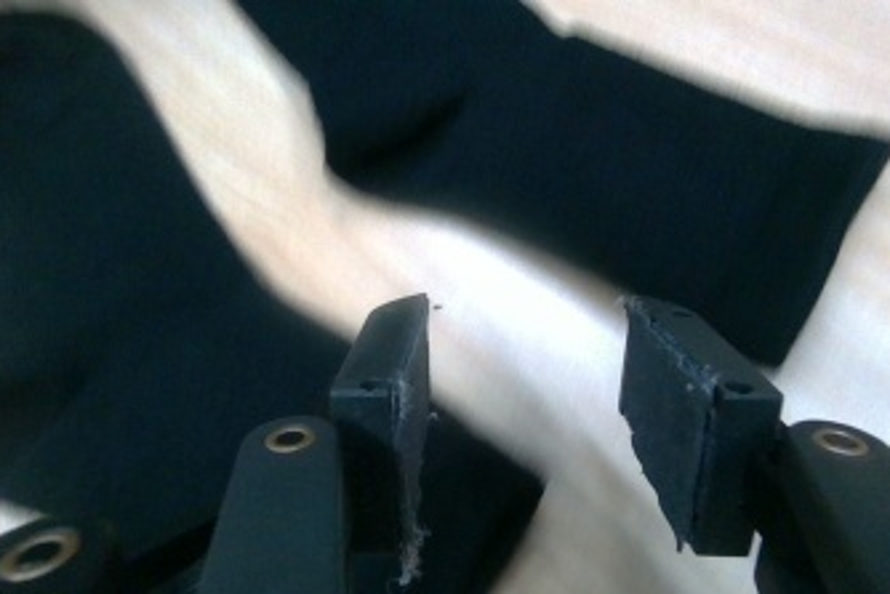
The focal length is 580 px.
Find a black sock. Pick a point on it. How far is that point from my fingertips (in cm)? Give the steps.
Where the fingertips would meet: pixel (516, 353), depth ≈ 11.2 cm
Black sock: pixel (496, 123), depth ≈ 17.2 cm
Forward = object depth − fingertip depth = 17.2 − 11.2 = 6.0 cm
Right of the fingertips ≈ -0.1 cm
Down from the fingertips ≈ -6.5 cm
Straight-line distance = √(forward² + right² + down²) = √(6.0² + (-0.1)² + (-6.5)²) = 8.8 cm
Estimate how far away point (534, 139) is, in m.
0.168
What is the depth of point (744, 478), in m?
0.072
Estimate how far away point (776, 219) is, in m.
0.148
